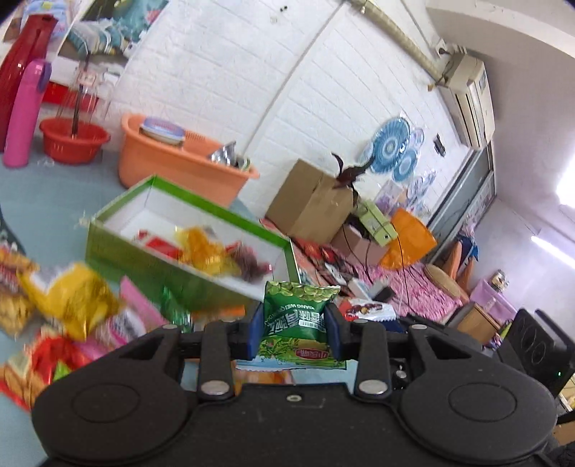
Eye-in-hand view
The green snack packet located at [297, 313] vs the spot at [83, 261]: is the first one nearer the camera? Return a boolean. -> True
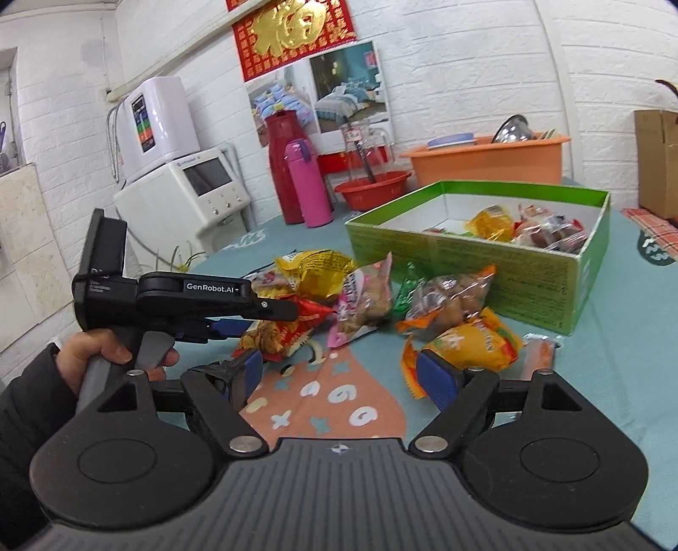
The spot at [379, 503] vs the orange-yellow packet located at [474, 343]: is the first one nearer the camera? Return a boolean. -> True
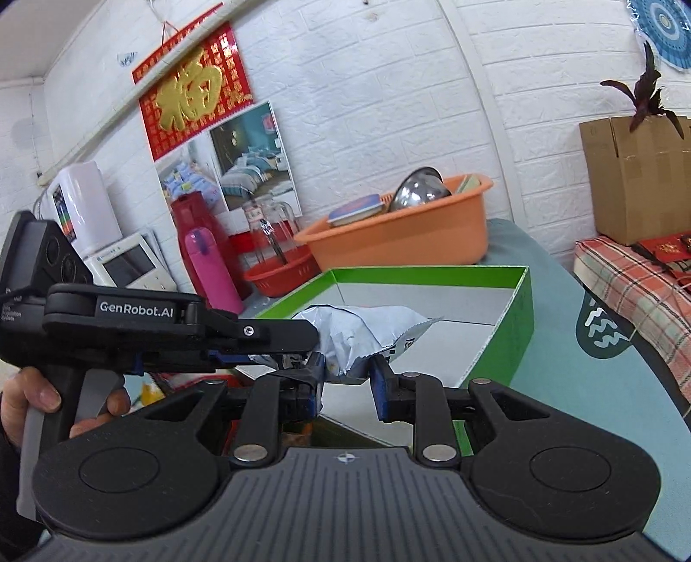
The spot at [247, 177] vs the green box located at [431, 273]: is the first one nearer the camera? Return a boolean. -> False
